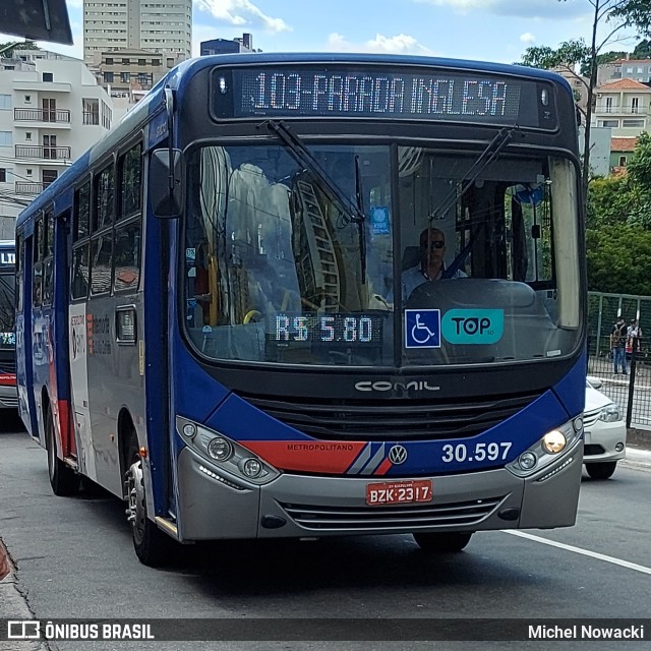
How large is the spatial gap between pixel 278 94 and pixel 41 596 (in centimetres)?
352

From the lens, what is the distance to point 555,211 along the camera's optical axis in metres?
8.09

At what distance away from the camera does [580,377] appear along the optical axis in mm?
8039

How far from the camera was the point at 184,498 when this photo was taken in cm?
745

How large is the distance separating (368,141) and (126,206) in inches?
92.1

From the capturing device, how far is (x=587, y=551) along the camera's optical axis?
9773mm

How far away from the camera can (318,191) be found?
7578 millimetres

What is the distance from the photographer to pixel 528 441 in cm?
779

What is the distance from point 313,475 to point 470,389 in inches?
42.9

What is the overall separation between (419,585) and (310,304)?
211 cm

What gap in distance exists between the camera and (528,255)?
799 cm

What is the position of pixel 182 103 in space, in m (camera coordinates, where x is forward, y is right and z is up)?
(7.64, -0.86, 1.34)

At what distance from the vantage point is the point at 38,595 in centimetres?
812

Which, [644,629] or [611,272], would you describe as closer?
[644,629]

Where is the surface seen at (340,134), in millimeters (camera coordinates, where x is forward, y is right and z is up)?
(7633, 89, 1151)

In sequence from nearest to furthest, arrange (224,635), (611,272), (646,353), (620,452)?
(224,635) < (620,452) < (646,353) < (611,272)

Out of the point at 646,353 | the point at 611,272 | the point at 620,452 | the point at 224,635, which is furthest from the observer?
the point at 611,272

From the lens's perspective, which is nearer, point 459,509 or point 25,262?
point 459,509

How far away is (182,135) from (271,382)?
1.58m

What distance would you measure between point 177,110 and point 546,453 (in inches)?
122

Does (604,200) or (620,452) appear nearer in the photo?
(620,452)

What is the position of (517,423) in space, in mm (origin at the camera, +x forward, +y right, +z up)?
(7754, 1176, -602)

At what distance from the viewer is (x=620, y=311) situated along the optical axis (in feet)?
76.5
